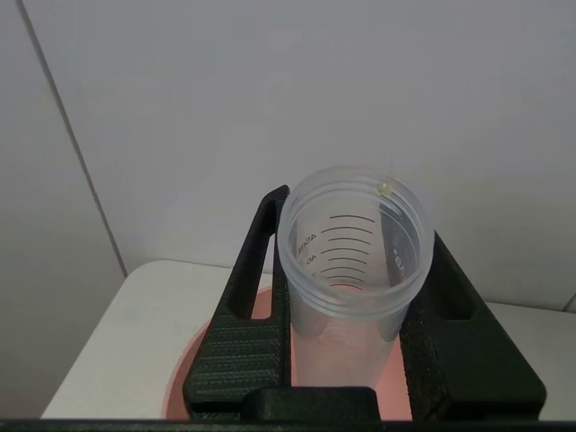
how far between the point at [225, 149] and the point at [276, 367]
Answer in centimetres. 21.6 cm
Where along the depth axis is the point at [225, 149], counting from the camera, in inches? 10.6 in
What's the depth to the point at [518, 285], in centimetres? 32.2 cm
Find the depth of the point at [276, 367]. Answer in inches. 2.7 in
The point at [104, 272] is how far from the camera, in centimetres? 38.1 cm
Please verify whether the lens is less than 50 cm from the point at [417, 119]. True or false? True
